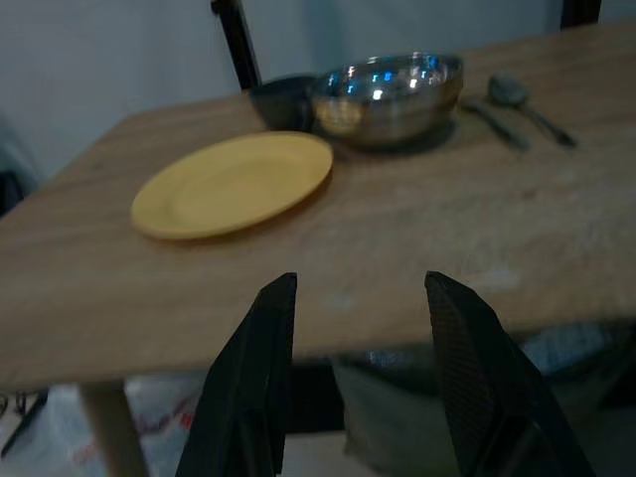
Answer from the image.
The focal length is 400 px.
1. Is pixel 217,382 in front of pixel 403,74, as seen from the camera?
yes
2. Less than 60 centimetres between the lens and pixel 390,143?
yes
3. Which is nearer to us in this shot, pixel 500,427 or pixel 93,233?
pixel 500,427
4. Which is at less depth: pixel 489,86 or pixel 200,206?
pixel 200,206
